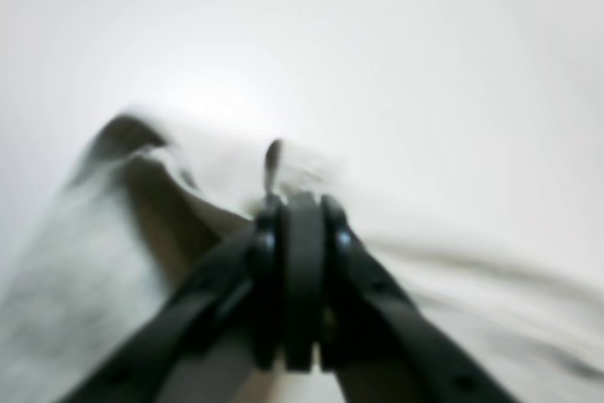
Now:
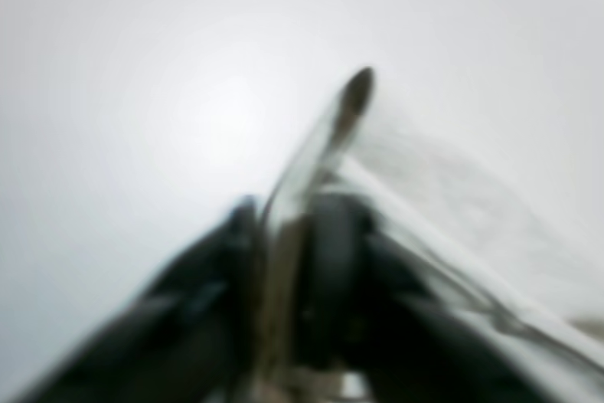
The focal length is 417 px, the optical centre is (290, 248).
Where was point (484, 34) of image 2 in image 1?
[272, 66]
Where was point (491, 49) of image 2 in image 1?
[280, 76]
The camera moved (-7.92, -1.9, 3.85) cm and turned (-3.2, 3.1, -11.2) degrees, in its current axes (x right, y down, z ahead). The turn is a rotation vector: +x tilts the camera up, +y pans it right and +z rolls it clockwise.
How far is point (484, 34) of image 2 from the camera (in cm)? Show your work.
Same point in image 1: (272, 66)
Lens distortion: small
Without the rotation = (272, 66) rotated by (3.2, -3.1, 11.2) degrees = (288, 35)
Disparity in x = 288 - 484 = -196 px
Pixels from centre = 288 - 290 = -2 px
Depth = (focal length · move right - pixels from centre · move ahead) / disparity = (417 · (-7.92) - (-2) · 3.85) / (-196) = (-3302.64 - (-7.7)) / (-196) = -3294.94 / (-196) = 16.8 cm
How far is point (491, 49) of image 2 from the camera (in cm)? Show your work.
Same point in image 1: (280, 76)
Lens distortion: small
Without the rotation = (280, 76) rotated by (3.2, -3.1, 11.2) degrees = (294, 47)
Disparity in x = 294 - 491 = -197 px
Pixels from centre = 294 - 290 = 4 px
Depth = (focal length · move right - pixels from centre · move ahead) / disparity = (417 · (-7.92) - 4 · 3.85) / (-197) = (-3302.64 - 15.4) / (-197) = -3318.04 / (-197) = 16.8 cm
